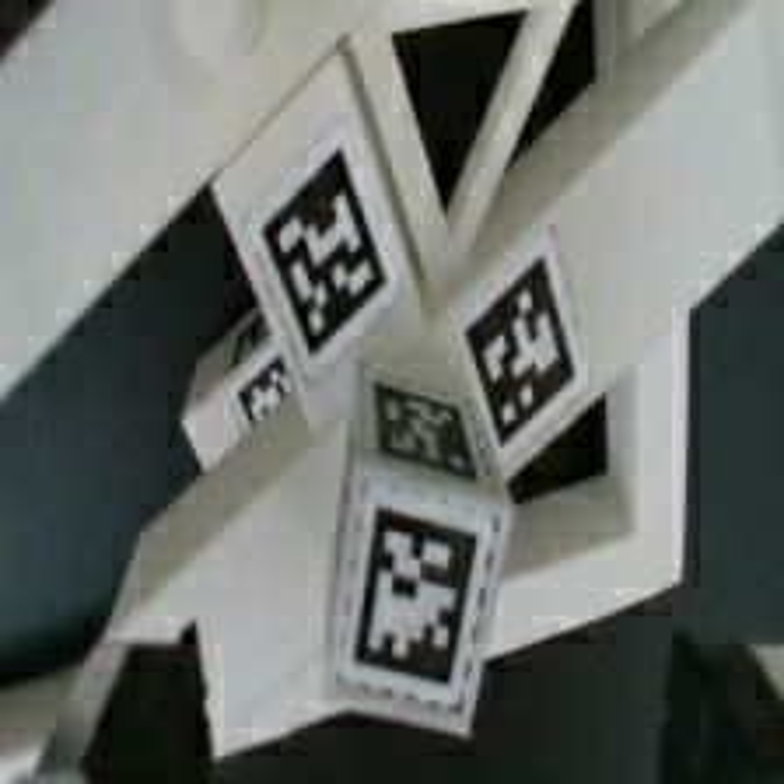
required jaw opening for the square tag @ (320, 243): 3 centimetres
lens-to-square tag @ (320, 243) distance: 12 centimetres
